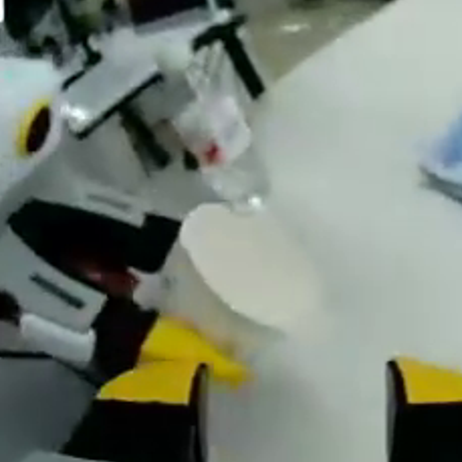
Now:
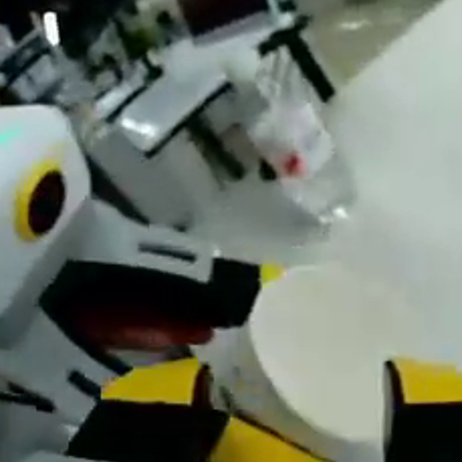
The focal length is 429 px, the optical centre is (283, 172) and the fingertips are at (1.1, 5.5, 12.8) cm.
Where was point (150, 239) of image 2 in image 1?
[96, 191]
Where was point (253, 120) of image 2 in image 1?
[179, 109]
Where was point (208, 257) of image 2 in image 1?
[142, 211]
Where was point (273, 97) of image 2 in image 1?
[200, 89]
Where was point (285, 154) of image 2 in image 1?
[206, 143]
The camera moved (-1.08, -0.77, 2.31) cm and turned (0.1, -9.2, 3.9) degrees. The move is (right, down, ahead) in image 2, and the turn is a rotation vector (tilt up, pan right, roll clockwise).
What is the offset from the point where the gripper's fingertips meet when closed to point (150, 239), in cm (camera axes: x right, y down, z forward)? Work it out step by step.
Same point in image 1: (96, 191)
Lens distortion: too large to triangulate
Estimated depth ≈ 18.0 cm
Right of the camera ≈ -5.9 cm
Down from the camera ≈ 2.9 cm
Offset = (right, down, depth) − fingertips = (-5.9, 2.9, 18.0) − (1.1, 5.5, 12.8) = (-7.0, -2.6, 5.2) cm
Is that point where the fingertips would close? no
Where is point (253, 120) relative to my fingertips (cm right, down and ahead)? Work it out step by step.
Same point in image 1: (179, 109)
Lens distortion: small
With the camera's turn undone = (179, 109) rotated by (-0.1, 9.2, -3.9) degrees = (246, 116)
Parallax in x = 246 − 253 = -7 px, too small to triangulate
Estimated depth ≈ 35.2 cm
Right of the camera = (x − centre x) × depth / focal length = (253 − 283) × 35.2 / 429 = -2.5 cm
Down from the camera = (y − centre y) × depth / focal length = (120 − 172) × 35.2 / 429 = -4.3 cm
Offset = (right, down, depth) − fingertips = (-2.5, -4.3, 35.2) − (1.1, 5.5, 12.8) = (-3.6, -9.8, 22.4) cm
Is that point where the fingertips would close? no
